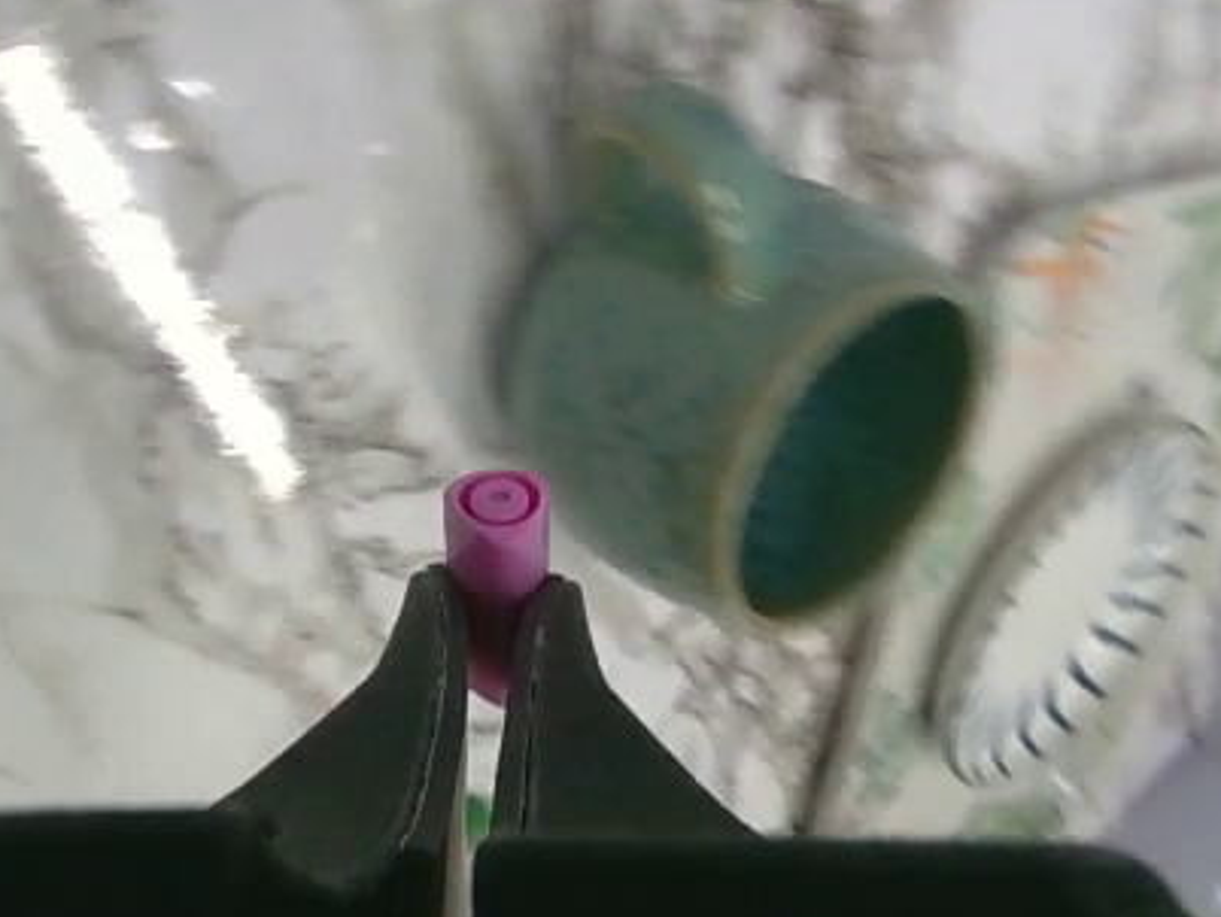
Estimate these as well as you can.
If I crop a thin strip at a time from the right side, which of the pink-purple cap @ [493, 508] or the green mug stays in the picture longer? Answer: the pink-purple cap
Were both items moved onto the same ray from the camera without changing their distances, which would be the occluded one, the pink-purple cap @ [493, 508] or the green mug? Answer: the green mug
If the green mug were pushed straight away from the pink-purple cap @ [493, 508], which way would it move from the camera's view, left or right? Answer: right
